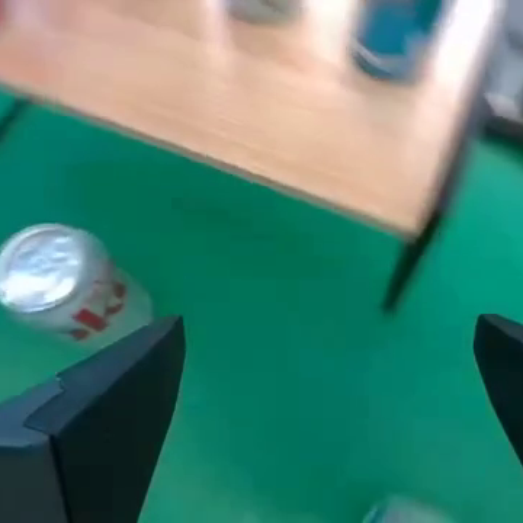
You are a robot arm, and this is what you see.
**is the gripper right of the silver-topped can at [61, 288]? Return a boolean.**
true

**Direction check: does moving the silver-topped can at [61, 288] to the blue can at [384, 42] mean going left or right in the image?**
right

**Gripper should avoid the blue can at [384, 42]. Up or down in the image?**
down

**To reach the blue can at [384, 42], which vertical direction in the picture must the silver-topped can at [61, 288] travel?**
up

